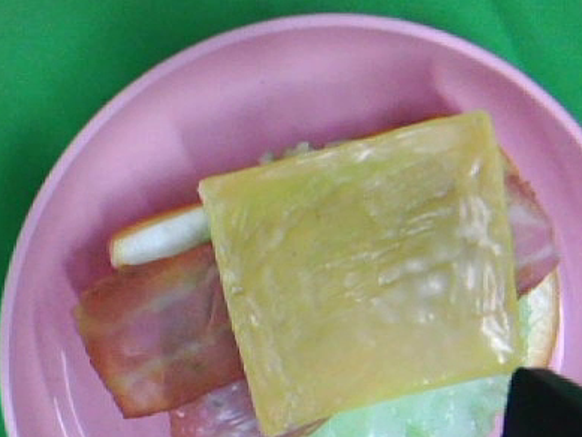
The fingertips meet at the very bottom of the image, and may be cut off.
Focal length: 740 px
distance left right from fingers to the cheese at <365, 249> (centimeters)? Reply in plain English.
About 4.9 centimeters to the right.
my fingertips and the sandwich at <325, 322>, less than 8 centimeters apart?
no
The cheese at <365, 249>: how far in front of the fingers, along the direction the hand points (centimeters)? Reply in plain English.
Around 10.2 centimeters forward.
